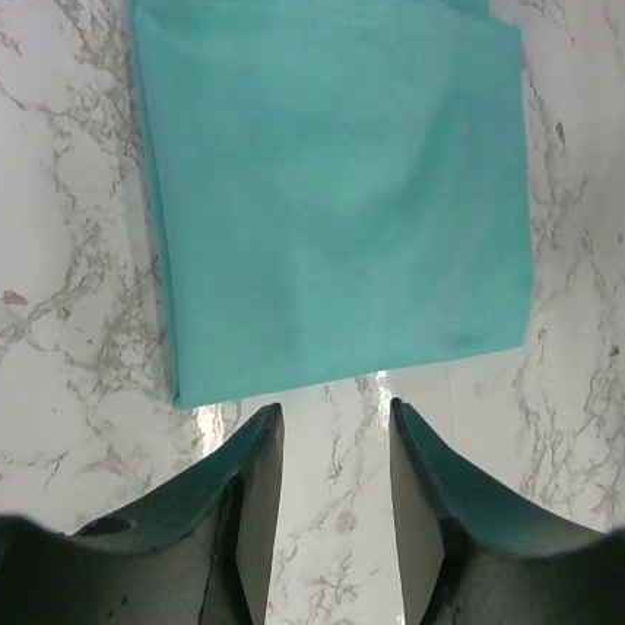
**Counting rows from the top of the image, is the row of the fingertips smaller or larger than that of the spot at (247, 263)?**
larger

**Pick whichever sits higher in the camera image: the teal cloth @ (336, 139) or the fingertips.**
the teal cloth @ (336, 139)

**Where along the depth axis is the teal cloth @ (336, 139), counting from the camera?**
about 26.8 cm

